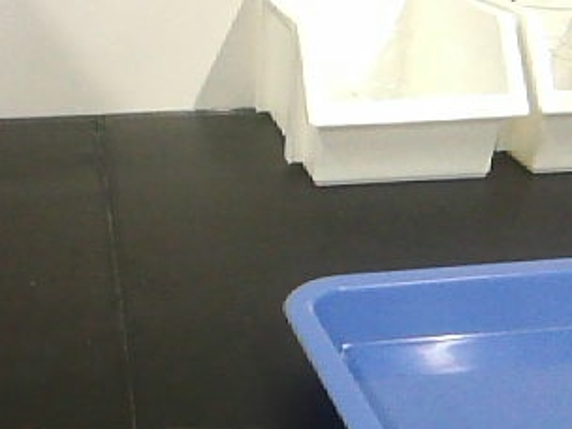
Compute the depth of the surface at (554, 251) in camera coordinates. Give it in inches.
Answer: roughly 23.8 inches
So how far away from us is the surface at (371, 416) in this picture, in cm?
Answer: roughly 36.6 centimetres
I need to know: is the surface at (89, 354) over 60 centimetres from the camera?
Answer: no
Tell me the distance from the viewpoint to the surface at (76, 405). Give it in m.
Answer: roughly 0.422 metres
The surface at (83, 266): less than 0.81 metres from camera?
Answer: yes
